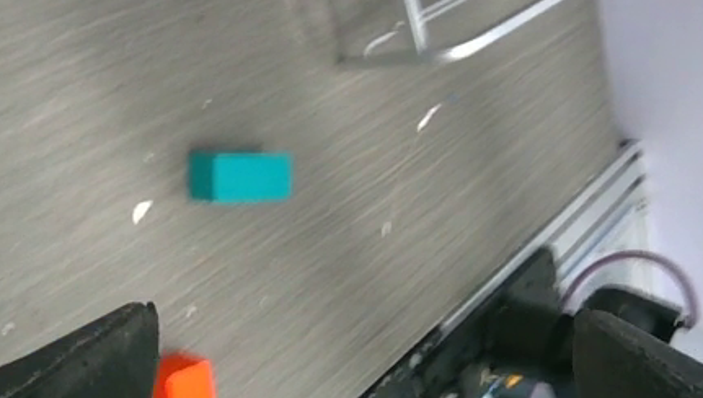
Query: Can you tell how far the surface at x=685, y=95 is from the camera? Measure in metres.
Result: Looks like 0.710 metres.
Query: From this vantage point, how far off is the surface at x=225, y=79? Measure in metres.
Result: I'd estimate 0.391 metres.
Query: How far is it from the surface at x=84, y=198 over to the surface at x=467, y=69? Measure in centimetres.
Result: 31.4 centimetres or so.
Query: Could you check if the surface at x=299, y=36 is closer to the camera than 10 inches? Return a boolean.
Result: false
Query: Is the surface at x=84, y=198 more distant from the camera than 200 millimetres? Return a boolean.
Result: true
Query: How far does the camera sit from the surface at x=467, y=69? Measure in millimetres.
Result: Somewhere near 545 millimetres.
